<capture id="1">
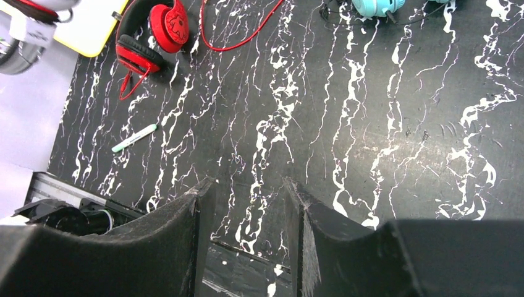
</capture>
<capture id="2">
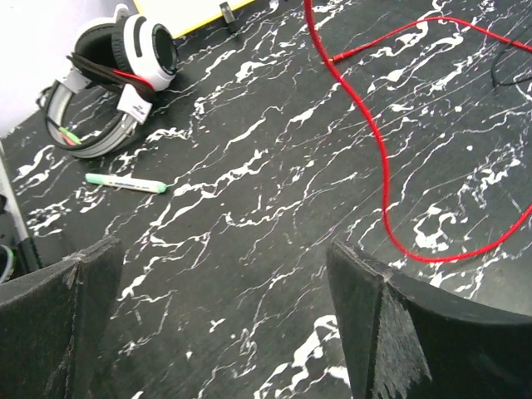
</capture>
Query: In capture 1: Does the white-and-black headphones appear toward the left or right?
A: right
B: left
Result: B
